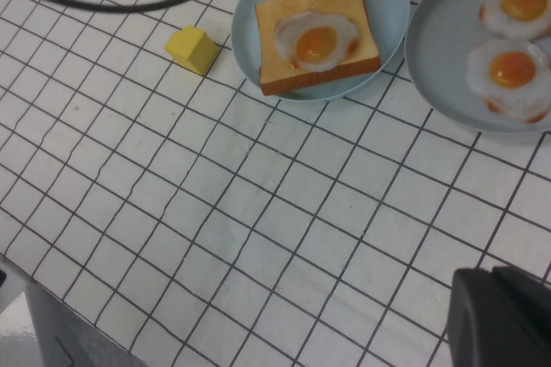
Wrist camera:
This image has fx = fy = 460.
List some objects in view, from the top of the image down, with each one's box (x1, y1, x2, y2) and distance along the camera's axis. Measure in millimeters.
- bread slice: [255, 0, 381, 96], 448 mm
- light blue plate: [231, 0, 410, 101], 471 mm
- fried egg: [274, 11, 359, 72], 450 mm
- yellow block: [164, 25, 219, 75], 488 mm

